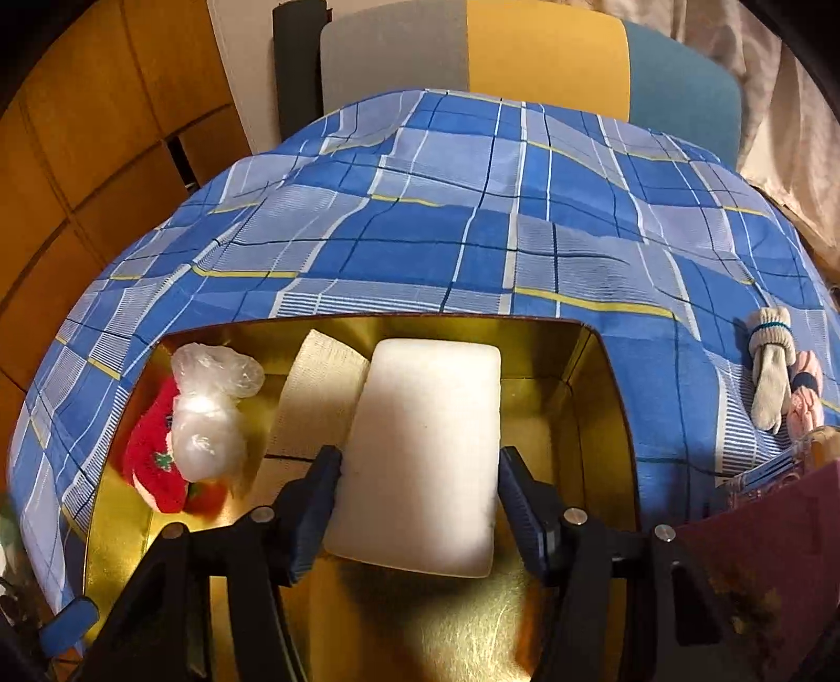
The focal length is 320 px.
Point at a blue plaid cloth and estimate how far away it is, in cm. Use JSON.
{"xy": [412, 200], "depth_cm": 34.3}
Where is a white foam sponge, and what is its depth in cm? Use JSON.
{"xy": [415, 496], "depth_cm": 10.3}
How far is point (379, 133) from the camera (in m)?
0.42
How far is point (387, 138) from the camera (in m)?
0.38
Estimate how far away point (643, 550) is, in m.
0.06
